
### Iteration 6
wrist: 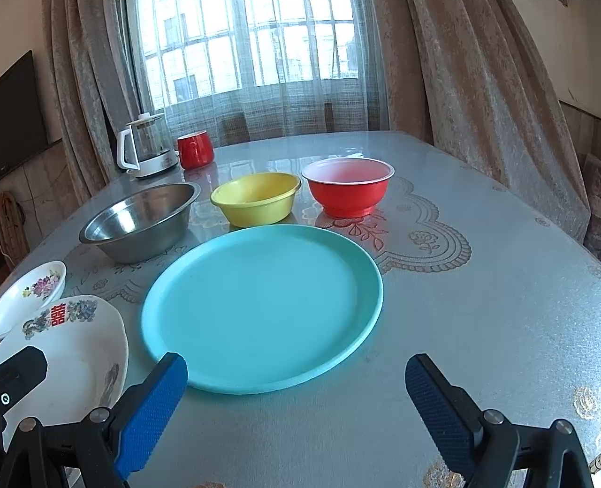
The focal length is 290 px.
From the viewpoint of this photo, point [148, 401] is 7.1 centimetres away.
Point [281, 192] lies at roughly 39.0 centimetres from the camera.
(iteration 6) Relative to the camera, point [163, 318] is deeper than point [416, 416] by 8.5 centimetres.
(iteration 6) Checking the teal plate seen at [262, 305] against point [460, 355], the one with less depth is point [460, 355].

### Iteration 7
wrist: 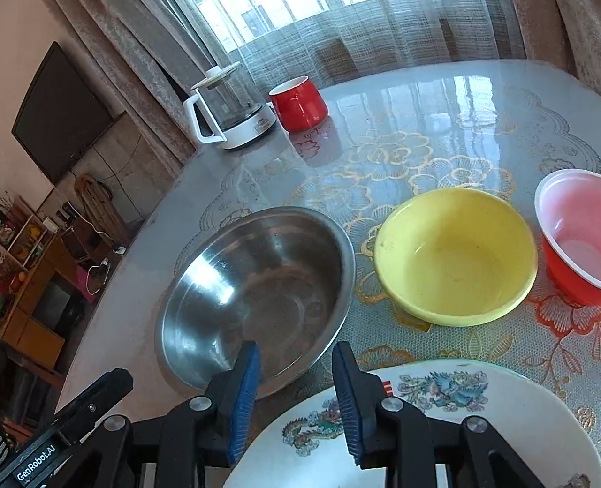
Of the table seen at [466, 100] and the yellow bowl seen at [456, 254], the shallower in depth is the yellow bowl.
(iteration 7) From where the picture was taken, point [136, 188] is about 147.4 centimetres away.

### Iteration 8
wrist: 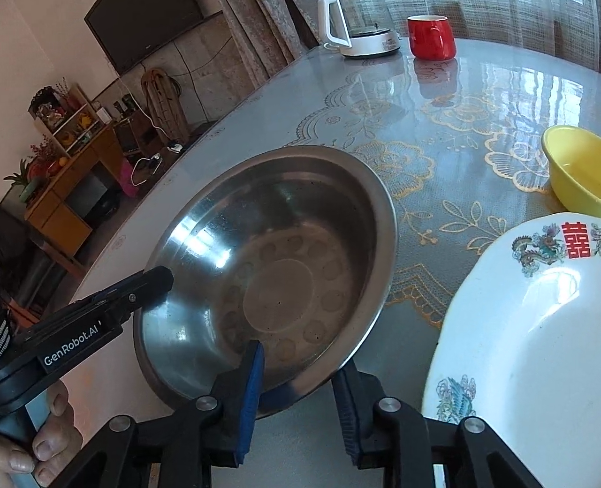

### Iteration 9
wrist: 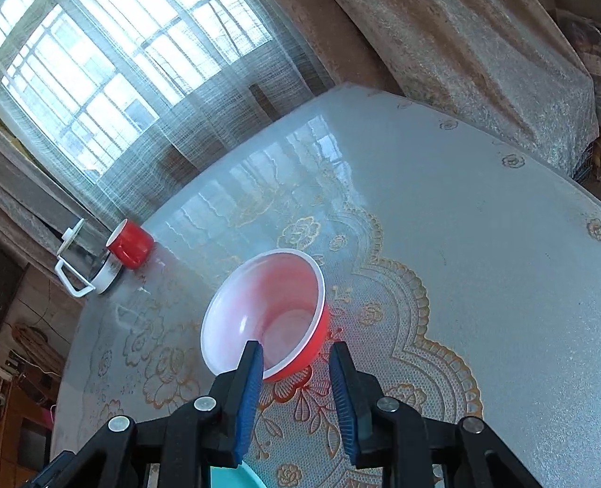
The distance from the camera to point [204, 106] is 84.2 centimetres.
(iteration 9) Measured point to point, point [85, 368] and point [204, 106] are 82.7 centimetres apart.
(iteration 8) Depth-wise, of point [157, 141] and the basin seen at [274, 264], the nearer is the basin seen at [274, 264].
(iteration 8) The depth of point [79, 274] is 191.8 centimetres.
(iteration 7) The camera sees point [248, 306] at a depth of 26.3 centimetres.
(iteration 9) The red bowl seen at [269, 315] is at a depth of 26.4 centimetres.
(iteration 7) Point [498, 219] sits 17.5 centimetres from the camera.
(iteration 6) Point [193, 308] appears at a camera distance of 23.0 centimetres.
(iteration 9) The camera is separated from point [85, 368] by 42.8 centimetres.
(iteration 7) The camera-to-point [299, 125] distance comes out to 49.3 centimetres.
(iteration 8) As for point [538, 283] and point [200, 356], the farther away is point [200, 356].
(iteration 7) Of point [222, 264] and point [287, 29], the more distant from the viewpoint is point [287, 29].
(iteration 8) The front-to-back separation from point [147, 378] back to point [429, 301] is 2.5 centimetres.
